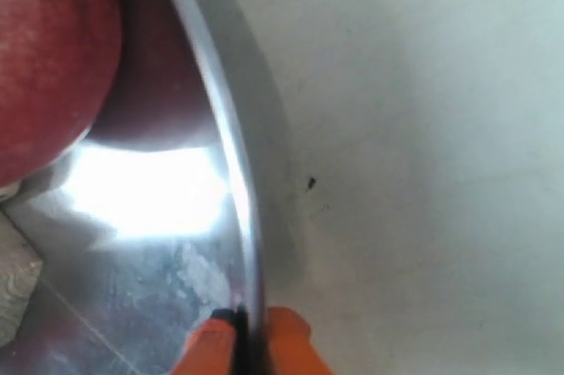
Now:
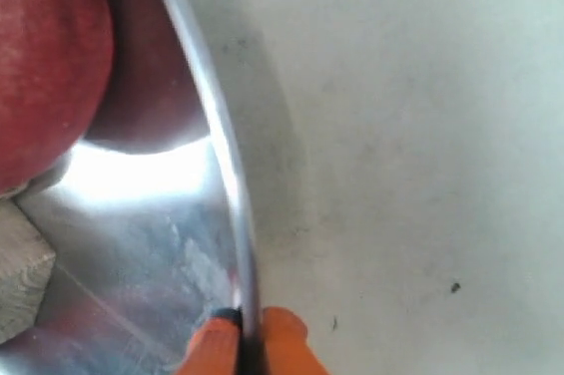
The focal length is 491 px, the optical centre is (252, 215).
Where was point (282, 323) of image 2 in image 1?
on the gripper
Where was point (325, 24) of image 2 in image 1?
out of view
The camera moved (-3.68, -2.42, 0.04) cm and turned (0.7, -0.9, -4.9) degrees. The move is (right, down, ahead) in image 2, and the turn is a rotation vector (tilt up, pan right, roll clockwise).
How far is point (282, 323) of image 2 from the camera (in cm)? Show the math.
In image 1: it moves with the camera, so can't triangulate
Depth by eye ≈ 10.7 cm
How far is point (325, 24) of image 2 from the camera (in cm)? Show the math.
In image 1: out of view, so can't triangulate
Depth by eye ≈ 14.4 cm
